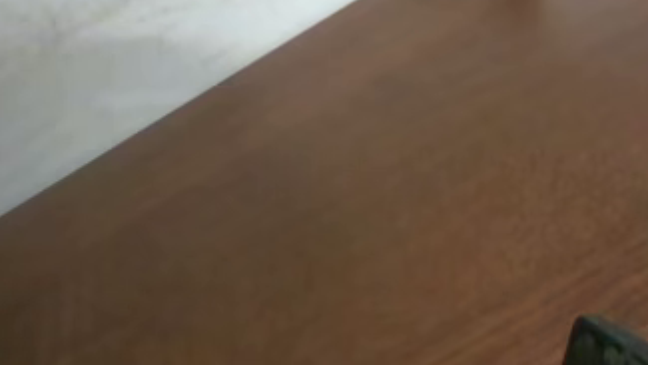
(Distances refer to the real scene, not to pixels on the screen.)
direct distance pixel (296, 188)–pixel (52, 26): 30.8 centimetres
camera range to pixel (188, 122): 60.2 centimetres
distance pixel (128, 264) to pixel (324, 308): 18.9 centimetres
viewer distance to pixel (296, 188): 43.9 centimetres
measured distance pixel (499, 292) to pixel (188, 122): 37.7 centimetres
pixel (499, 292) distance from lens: 30.5 centimetres
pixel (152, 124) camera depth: 64.4 centimetres
